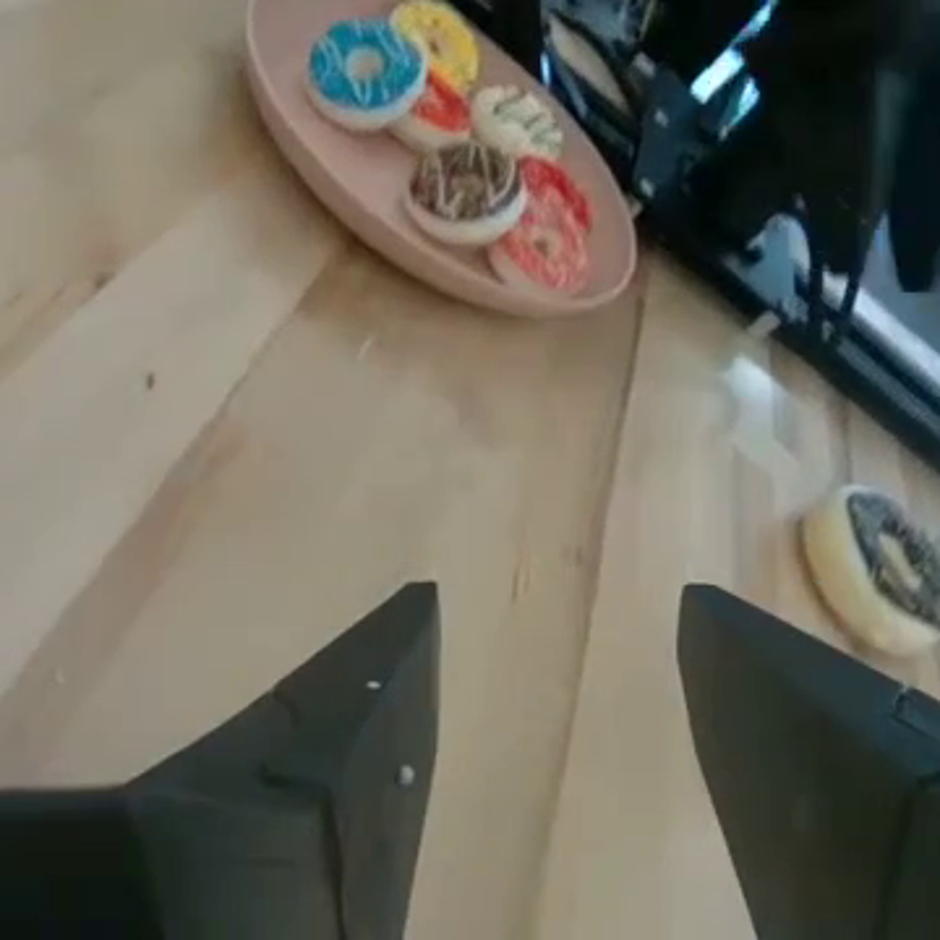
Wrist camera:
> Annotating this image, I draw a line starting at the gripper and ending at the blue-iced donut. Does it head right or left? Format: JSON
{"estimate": "left"}
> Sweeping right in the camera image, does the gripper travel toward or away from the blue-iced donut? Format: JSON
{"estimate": "away from"}
